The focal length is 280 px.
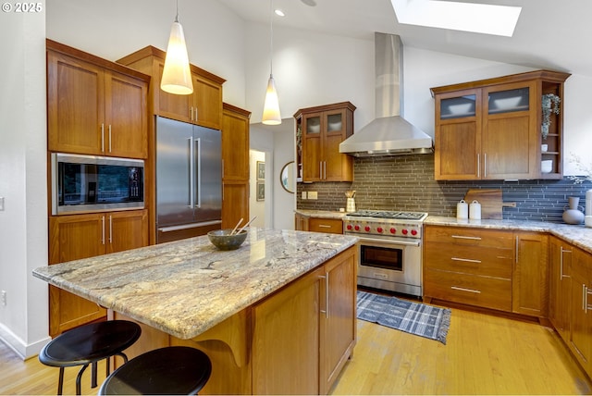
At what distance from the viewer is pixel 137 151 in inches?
107

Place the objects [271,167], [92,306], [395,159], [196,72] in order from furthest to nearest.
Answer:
[271,167] > [395,159] > [196,72] > [92,306]

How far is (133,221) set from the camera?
2.69 meters

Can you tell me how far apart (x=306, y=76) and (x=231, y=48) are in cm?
140

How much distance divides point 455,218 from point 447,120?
1.10m

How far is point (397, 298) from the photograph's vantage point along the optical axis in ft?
10.4

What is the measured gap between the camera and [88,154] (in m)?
2.36

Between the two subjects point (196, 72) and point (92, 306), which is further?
point (196, 72)

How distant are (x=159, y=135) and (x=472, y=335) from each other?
11.2ft

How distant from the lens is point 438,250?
2906mm

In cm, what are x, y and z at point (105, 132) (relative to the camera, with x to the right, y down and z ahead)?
(-169, -58, 248)

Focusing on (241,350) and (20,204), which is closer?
(241,350)

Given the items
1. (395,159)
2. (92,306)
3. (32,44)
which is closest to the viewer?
(32,44)

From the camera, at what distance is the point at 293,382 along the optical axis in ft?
4.05

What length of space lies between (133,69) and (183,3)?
6.24ft

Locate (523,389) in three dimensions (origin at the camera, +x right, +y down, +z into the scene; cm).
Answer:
(141, 118, 173)

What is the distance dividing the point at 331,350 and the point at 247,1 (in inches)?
177

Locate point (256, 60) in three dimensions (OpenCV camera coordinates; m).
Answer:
(-0.68, -2.38, 4.84)

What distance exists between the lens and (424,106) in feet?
11.6

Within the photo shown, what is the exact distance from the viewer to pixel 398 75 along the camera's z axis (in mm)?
3504

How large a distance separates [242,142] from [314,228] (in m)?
1.71

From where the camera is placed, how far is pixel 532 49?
2582 mm

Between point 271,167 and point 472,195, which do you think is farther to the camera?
point 271,167
